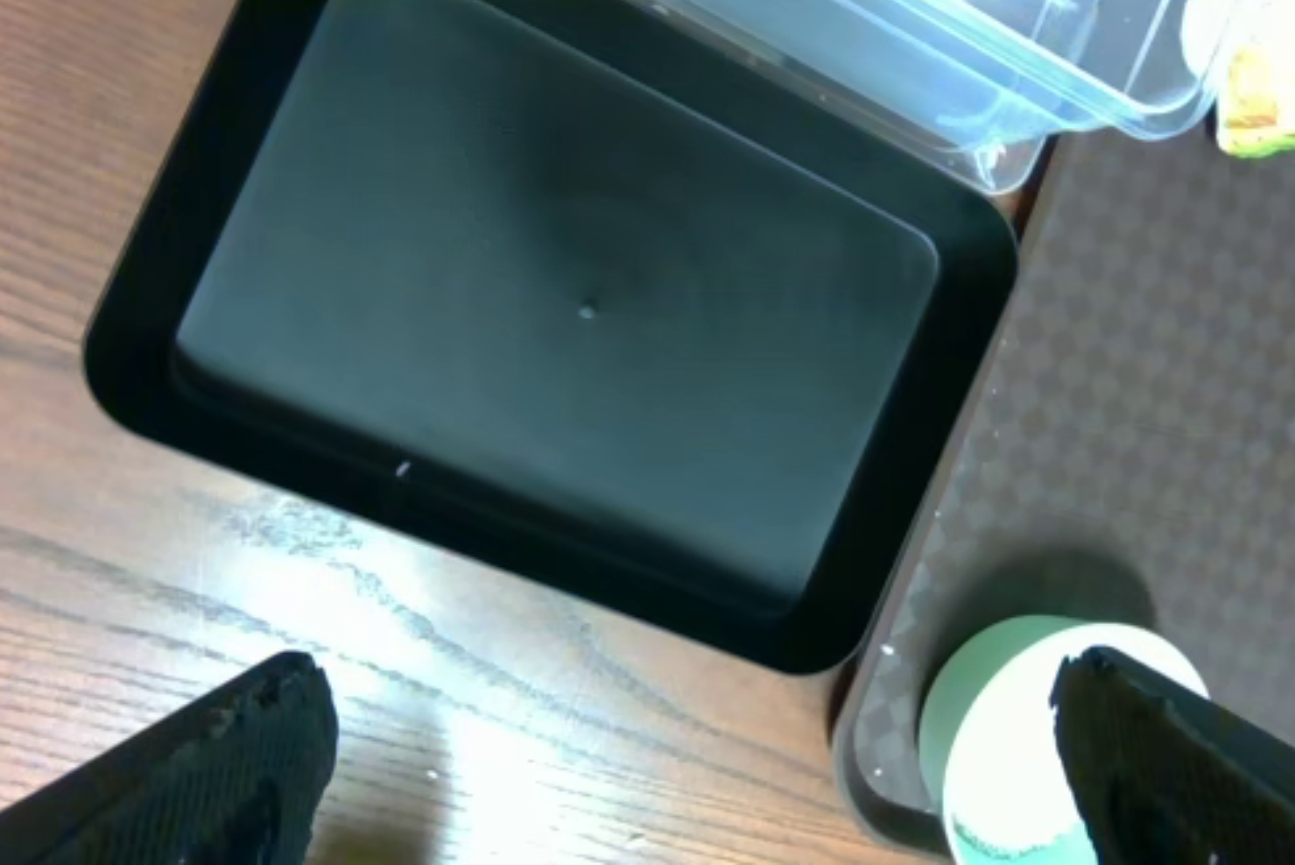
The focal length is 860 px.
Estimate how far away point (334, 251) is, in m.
0.299
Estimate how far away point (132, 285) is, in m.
0.279
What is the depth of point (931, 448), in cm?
32.9
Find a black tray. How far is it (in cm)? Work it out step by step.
Position in the image: (545, 298)
Edges: (184, 126), (939, 446)
Size in pixels = √((939 − 184)² + (446 − 126)²) = 820 px
Physical size ≈ 28.8 cm
Distance from the camera = focal length × physical size / size in pixels = 860 × 28.8 / 820 = 30.2 cm
